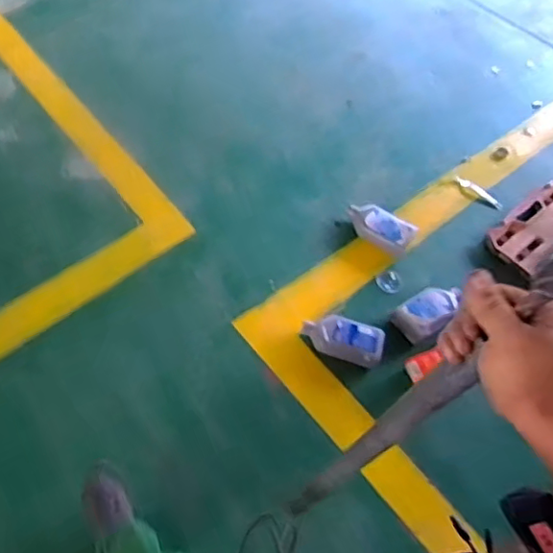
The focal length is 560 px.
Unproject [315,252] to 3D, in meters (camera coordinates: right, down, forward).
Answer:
(0.099, -0.078, 1.789)

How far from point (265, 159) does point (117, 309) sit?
2.373 feet

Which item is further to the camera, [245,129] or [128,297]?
[245,129]

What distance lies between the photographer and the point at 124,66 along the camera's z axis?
209.7 cm

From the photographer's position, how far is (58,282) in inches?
62.02

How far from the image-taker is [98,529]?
3.928ft

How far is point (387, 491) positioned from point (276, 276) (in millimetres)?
636

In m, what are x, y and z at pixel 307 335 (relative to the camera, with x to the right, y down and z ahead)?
(0.067, 0.162, 1.612)

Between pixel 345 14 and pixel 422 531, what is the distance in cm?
180.8

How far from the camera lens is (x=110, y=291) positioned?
155.0cm

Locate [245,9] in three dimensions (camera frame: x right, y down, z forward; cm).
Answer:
(-14.6, -110.4, 228.9)

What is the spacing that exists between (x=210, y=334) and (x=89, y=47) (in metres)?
1.326

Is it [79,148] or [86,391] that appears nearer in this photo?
[86,391]

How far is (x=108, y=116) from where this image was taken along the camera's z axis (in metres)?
1.934

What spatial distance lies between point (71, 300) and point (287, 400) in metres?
0.672

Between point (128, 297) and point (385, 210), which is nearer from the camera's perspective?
point (128, 297)

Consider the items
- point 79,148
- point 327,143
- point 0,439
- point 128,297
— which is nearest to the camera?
point 0,439

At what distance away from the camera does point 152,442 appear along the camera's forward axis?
1419 millimetres

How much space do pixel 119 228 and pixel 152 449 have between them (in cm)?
68.7

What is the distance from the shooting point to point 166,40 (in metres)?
2.186

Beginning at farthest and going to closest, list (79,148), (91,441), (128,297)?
1. (79,148)
2. (128,297)
3. (91,441)

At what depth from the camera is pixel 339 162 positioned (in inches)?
77.51

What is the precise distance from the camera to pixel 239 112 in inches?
77.97
